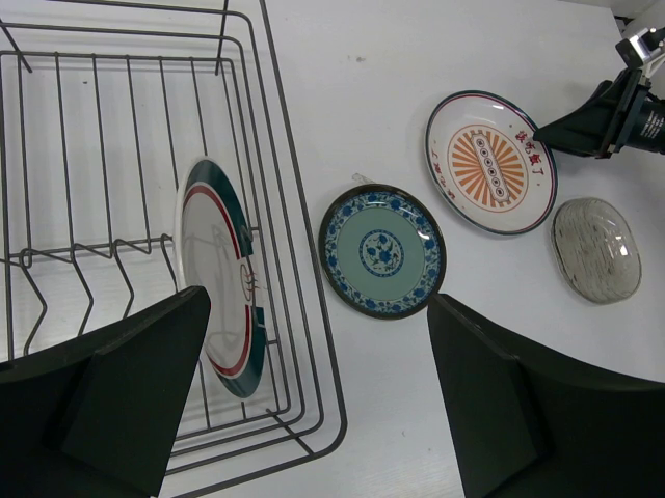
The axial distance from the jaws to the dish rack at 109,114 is 27.6 centimetres.
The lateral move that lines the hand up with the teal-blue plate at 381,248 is 5.9 centimetres to the right.
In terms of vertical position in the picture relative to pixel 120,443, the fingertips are further up.
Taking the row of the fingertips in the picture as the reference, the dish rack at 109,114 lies above it.
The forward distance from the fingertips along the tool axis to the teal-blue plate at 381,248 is 21.0 centimetres.
